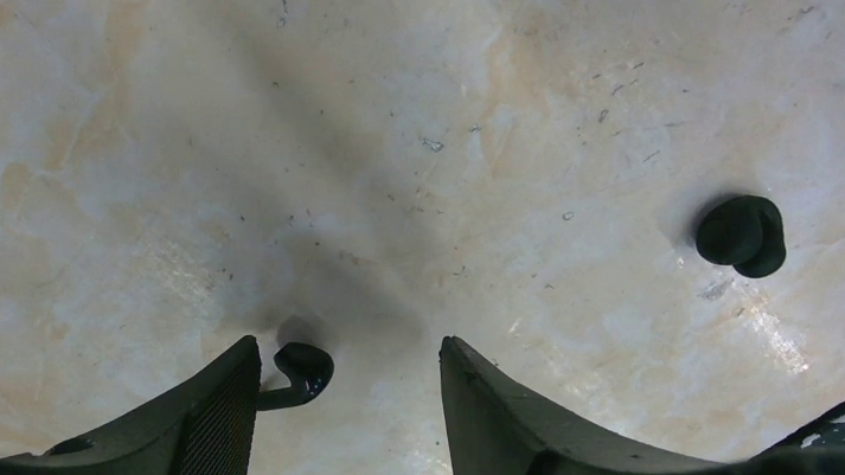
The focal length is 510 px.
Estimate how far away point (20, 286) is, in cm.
14.9
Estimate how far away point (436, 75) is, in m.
0.132
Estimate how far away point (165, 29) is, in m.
0.124
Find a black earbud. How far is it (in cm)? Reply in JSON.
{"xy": [738, 236], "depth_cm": 14.4}
